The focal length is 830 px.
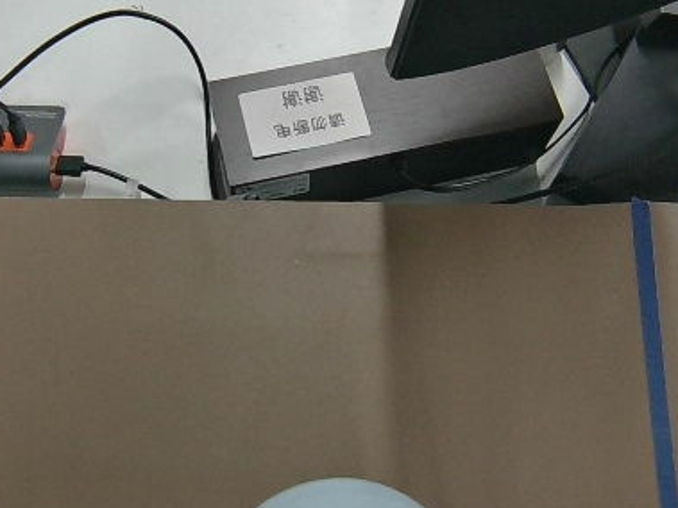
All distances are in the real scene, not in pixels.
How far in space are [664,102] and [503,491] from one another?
0.312 metres

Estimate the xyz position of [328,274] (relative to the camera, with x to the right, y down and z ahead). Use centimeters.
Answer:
(-0.6, 1.2, 47.3)

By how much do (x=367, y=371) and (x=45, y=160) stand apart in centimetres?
27.8

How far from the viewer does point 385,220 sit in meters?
0.486

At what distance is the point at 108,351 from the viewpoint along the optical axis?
45.1 cm

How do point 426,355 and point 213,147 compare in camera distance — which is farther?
point 213,147

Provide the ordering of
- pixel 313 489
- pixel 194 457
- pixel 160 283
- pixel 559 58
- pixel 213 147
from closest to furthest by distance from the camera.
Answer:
pixel 313 489 < pixel 194 457 < pixel 160 283 < pixel 213 147 < pixel 559 58

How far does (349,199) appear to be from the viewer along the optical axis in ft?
1.898

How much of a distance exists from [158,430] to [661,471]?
10.48 inches

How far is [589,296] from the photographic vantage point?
0.478 m

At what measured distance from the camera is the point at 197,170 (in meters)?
0.603

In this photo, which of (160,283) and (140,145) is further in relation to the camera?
(140,145)

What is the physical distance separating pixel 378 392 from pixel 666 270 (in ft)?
0.596

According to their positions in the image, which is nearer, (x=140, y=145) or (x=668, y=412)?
(x=668, y=412)

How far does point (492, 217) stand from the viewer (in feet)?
1.609

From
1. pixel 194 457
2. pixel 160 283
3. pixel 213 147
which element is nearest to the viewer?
pixel 194 457

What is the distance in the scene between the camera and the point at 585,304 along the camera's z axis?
1.559 feet

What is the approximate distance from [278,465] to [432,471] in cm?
8.1

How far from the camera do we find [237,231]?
47.9cm

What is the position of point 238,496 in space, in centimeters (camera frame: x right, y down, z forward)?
(-5.2, 12.6, 42.9)

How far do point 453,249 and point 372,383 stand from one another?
3.62 inches

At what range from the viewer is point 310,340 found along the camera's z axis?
1.508 ft

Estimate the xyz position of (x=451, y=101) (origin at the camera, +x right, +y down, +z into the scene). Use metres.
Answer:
(0.075, -0.103, 0.557)
